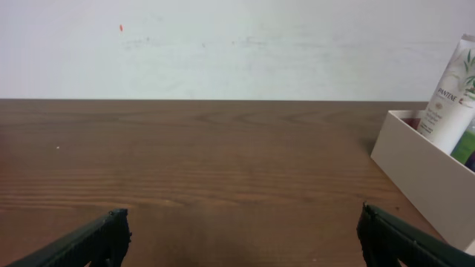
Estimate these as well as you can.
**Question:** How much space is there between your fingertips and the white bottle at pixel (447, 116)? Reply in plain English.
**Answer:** Measured at the fingertips, my distance to the white bottle at pixel (447, 116) is 13.4 inches.

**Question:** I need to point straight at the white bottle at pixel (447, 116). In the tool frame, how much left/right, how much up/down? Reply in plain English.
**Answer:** In the gripper frame, pointing the fingers straight at the white bottle at pixel (447, 116) calls for a shift of 10.4 inches right and 1.6 inches down.

